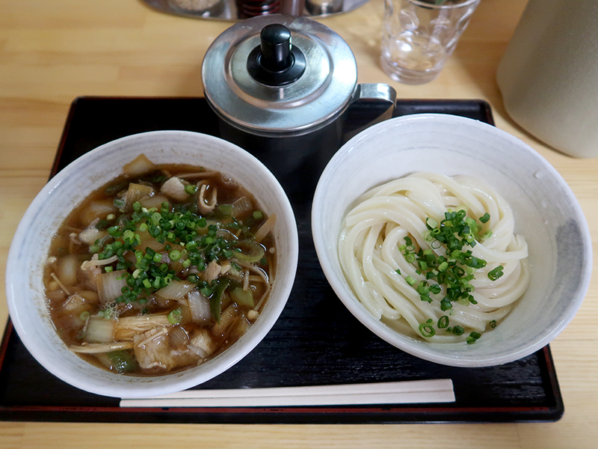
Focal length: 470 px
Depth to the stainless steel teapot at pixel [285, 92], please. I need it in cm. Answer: 31.0 cm
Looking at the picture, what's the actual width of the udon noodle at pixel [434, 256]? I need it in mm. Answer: 120 mm
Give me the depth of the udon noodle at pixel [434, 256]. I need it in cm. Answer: 28.2 cm
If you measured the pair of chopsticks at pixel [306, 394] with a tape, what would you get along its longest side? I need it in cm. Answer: 20.1 cm
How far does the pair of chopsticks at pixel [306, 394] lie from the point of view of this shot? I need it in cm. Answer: 28.6 cm
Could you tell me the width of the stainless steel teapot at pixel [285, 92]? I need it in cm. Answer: 10.8 cm
